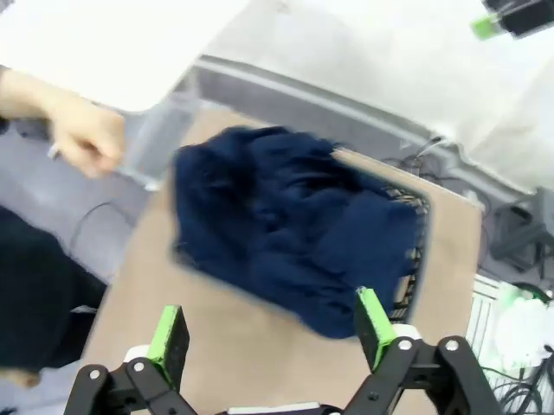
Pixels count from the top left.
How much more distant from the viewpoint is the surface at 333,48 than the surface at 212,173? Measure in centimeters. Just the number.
106
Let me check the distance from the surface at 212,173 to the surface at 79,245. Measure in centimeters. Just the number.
134
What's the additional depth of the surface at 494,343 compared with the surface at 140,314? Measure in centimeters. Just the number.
13
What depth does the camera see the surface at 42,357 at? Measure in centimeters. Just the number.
48
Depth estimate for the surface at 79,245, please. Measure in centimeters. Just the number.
132
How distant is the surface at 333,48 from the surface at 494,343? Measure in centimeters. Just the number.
143
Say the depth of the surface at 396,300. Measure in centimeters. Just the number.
40
